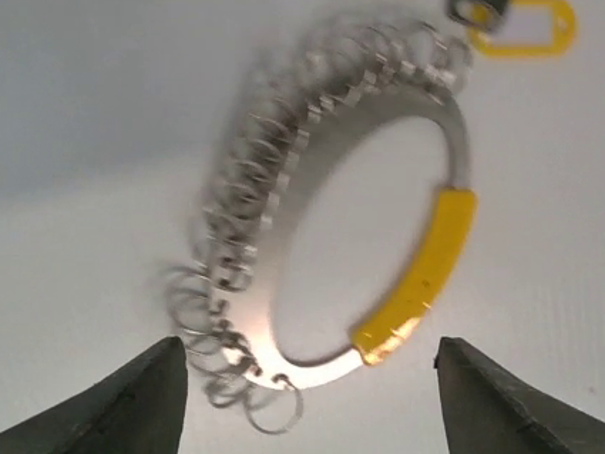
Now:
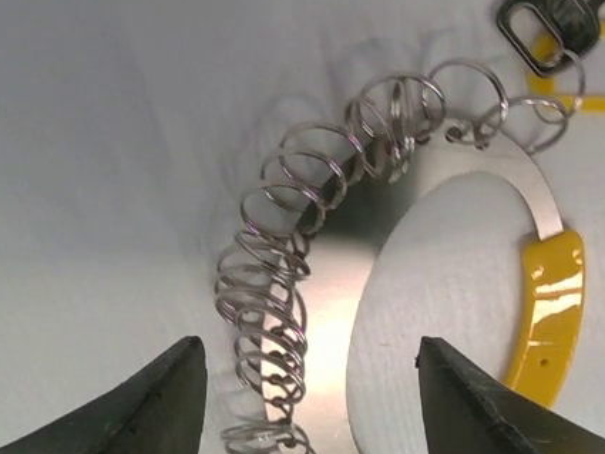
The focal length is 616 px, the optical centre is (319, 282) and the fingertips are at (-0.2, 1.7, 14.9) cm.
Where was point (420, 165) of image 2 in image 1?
[370, 106]
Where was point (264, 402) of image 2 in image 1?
[211, 308]
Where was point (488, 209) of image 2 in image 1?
[420, 147]
